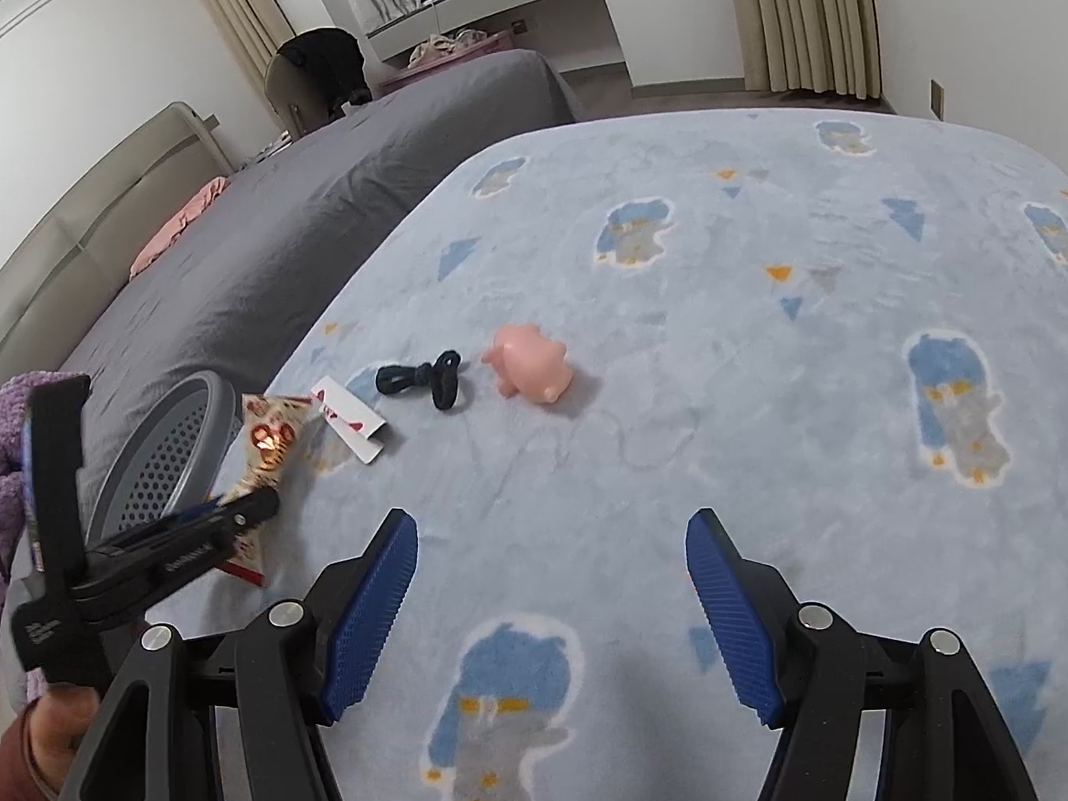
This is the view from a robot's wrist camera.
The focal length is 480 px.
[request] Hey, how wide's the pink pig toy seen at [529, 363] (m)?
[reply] 0.043 m.
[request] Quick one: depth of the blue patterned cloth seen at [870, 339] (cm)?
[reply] 19.9 cm.
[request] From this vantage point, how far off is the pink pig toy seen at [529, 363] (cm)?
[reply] 22.6 cm.
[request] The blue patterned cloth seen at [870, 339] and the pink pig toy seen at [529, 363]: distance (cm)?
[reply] 17.2 cm.
